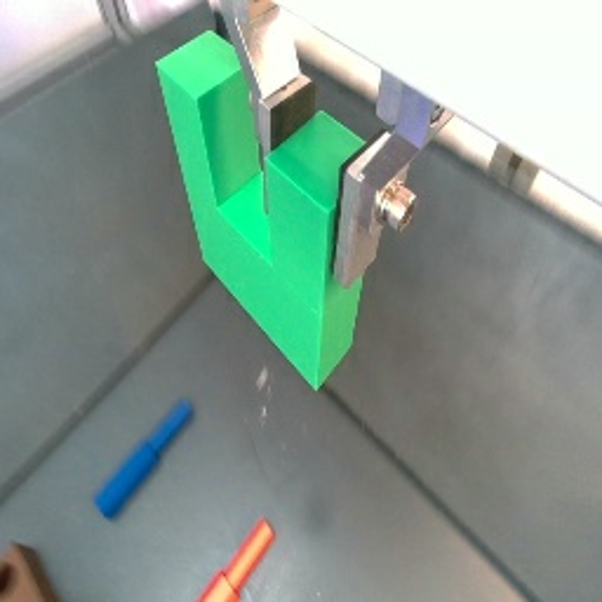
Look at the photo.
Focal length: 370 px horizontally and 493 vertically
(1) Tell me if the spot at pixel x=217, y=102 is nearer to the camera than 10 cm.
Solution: No.
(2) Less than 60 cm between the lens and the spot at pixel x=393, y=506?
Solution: Yes.
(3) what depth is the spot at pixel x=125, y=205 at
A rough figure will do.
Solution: Looks like 39 cm.
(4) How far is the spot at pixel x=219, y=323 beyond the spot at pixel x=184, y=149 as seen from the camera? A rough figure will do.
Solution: It's 24 cm farther away.
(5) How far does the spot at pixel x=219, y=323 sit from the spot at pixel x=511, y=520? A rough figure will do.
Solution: Looks like 32 cm.
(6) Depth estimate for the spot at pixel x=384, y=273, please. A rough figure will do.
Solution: Its depth is about 35 cm.
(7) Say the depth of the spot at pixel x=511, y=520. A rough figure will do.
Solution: 30 cm, roughly.
